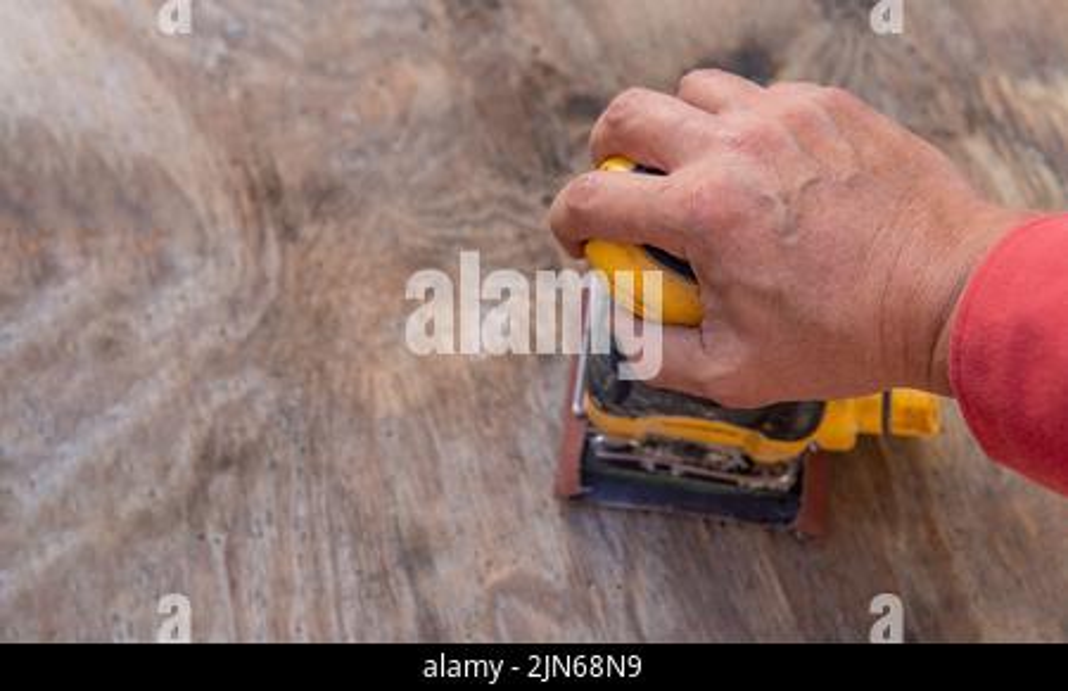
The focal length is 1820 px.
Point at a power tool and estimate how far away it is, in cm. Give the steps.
Position in the image: (701, 430)
Edges: (577, 359), (929, 435)
Apparent size = √((929 - 577)² + (435 - 359)²) = 360 px
Real size ≈ 14.5 cm
Depth = focal length × real size / apparent size = 1820 × 14.5 / 360 = 73.3 cm
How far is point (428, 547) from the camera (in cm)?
74.0
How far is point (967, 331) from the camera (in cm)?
55.4
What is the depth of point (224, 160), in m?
0.789
